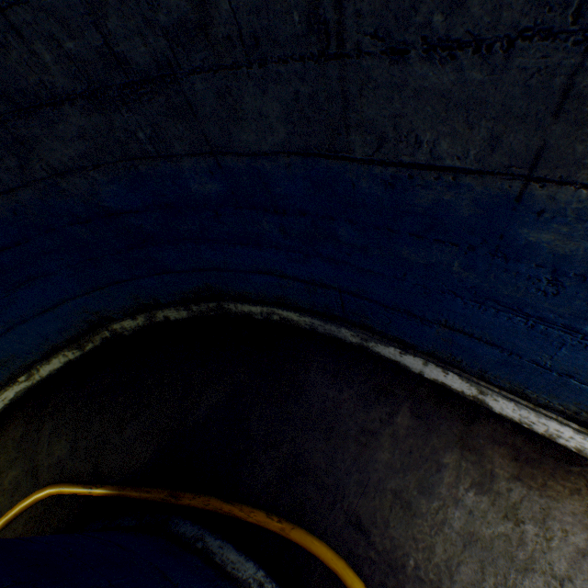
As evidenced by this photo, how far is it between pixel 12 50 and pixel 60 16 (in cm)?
37

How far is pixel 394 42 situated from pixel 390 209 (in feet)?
1.86

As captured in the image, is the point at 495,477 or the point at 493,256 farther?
the point at 495,477

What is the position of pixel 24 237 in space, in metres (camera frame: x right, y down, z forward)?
(-1.99, -0.42, 2.17)

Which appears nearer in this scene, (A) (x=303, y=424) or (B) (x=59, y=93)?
(B) (x=59, y=93)

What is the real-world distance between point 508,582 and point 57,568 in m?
2.03

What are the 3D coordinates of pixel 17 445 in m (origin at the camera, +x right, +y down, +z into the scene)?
(-2.48, 1.36, 2.64)

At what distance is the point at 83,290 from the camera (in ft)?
8.72

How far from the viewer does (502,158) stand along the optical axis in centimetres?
88

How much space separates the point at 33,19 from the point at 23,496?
3.17 m

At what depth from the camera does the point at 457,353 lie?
181 cm

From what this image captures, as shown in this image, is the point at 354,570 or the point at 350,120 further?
the point at 354,570

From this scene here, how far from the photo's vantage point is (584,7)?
1.94ft

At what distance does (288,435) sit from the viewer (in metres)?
2.13

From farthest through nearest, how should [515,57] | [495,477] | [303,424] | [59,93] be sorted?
1. [303,424]
2. [495,477]
3. [59,93]
4. [515,57]

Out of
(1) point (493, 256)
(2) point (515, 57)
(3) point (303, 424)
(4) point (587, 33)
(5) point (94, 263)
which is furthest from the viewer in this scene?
(5) point (94, 263)

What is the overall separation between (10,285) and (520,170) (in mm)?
3365

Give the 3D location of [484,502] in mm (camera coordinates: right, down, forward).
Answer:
(1082, 1181, 1669)

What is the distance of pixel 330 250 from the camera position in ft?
5.63

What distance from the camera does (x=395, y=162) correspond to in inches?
42.3

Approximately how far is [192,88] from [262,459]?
2219mm

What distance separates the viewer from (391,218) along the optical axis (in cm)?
128

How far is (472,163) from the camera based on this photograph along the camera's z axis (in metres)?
0.94
